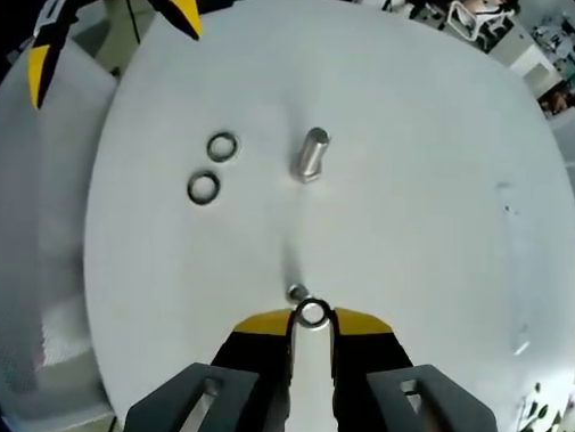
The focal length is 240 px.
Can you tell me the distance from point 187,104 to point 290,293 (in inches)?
9.45

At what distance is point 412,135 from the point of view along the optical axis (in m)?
0.277

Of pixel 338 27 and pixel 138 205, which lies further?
pixel 338 27

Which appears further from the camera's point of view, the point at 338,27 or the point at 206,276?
the point at 338,27

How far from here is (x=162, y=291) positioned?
0.199 meters

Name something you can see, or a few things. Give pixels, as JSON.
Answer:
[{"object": "small washer", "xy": [314, 314]}]

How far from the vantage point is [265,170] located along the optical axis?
239mm

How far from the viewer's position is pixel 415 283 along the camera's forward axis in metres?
0.228

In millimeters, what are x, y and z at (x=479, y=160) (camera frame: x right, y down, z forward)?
(306, -86, 288)

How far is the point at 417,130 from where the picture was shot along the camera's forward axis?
0.280 metres

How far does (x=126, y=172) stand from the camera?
0.223 m

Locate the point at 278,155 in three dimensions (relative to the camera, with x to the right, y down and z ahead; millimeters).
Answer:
(-10, -62, 245)

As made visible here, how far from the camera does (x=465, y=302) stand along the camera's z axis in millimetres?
228

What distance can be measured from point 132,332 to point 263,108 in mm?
280

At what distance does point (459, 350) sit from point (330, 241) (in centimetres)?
22.7

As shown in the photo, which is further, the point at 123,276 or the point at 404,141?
the point at 404,141

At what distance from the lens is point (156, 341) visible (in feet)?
0.609

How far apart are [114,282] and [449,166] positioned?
42.8 cm
